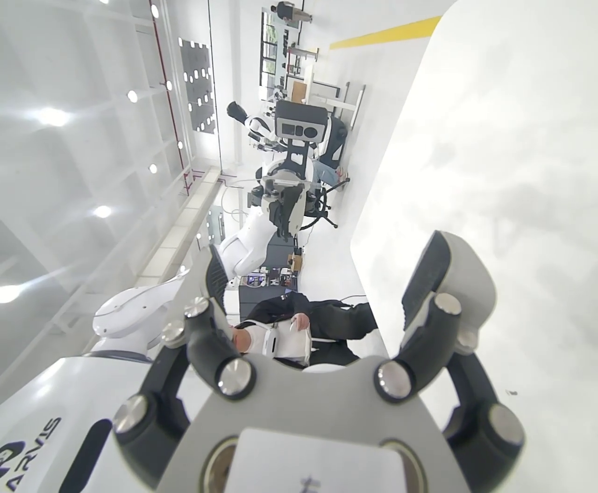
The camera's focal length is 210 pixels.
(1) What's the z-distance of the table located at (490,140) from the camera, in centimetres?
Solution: The table located at (490,140) sits 27.8 centimetres from the camera.
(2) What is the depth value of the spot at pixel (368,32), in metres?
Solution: In this image, the depth of the spot at pixel (368,32) is roughly 2.381 metres.
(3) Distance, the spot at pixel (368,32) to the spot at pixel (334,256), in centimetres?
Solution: As the crow flies, the spot at pixel (368,32) to the spot at pixel (334,256) is 269.9 centimetres.
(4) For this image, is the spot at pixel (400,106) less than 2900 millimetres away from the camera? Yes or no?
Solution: yes
